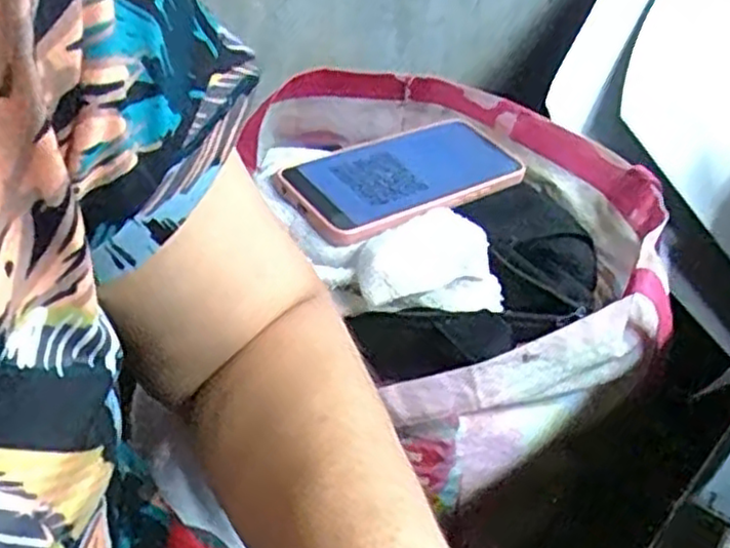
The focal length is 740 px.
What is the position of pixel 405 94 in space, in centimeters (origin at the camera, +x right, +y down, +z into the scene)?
(3.4, -14.8, 60.9)

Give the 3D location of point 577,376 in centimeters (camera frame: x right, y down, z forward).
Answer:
(12.3, 5.9, 42.4)

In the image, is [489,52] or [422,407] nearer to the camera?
[422,407]

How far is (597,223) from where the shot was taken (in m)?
0.551

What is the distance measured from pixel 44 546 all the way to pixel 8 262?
9.0cm

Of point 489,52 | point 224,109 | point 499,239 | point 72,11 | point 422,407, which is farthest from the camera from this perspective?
point 489,52

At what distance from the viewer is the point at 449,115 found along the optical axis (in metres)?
0.592

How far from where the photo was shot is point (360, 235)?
44.8 centimetres

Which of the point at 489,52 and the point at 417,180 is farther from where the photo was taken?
the point at 489,52

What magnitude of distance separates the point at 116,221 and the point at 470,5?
2.497 feet

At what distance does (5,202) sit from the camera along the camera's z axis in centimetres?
21.8

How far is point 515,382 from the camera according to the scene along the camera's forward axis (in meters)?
0.404

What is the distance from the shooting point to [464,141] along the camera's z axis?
0.559 meters

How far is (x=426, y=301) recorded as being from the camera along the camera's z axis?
1.412 feet

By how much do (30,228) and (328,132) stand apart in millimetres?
439

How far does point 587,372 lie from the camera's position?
426 mm

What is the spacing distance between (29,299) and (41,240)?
0.063 feet

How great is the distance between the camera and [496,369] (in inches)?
15.50

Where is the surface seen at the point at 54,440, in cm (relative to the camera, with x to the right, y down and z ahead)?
(-9.8, 5.3, 23.3)

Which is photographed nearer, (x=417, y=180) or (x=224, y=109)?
(x=224, y=109)

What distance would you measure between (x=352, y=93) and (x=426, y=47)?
255 mm

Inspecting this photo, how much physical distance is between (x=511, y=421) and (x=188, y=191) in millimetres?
243

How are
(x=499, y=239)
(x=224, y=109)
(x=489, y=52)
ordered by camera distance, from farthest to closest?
(x=489, y=52)
(x=499, y=239)
(x=224, y=109)
